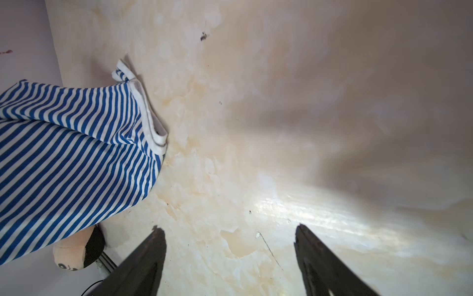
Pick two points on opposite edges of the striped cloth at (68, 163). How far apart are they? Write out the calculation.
True span ≈ 20.7 cm
Edges: (35, 83), (94, 224)
Apparent span = √((94 - 35)² + (224 - 83)²) = 153 px
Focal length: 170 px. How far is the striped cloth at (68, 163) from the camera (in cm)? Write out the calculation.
Distance from the camera = focal length · true span / apparent span = 170 · 20.7 / 153 = 23.0 cm
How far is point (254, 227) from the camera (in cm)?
15.6
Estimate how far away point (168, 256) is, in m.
0.263
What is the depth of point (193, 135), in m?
0.184
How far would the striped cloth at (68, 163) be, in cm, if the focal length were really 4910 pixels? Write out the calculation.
Distance from the camera = focal length · true span / apparent span = 4910 · 20.7 / 153 = 664.3 cm
